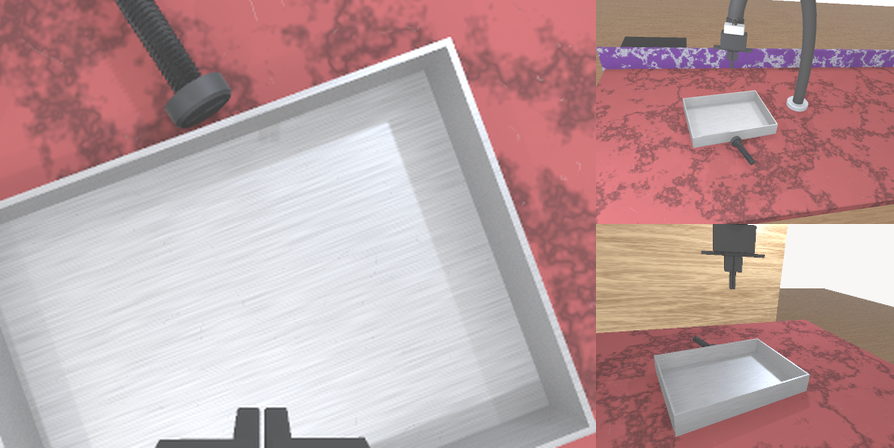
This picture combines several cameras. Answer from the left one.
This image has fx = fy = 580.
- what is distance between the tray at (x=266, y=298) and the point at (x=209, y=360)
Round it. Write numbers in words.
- two inches
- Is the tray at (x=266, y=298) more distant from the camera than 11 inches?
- yep
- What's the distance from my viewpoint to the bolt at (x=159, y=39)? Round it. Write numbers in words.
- thirteen inches
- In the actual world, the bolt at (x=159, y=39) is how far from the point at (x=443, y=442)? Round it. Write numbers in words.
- eleven inches
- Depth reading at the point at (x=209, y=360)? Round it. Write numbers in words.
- fourteen inches
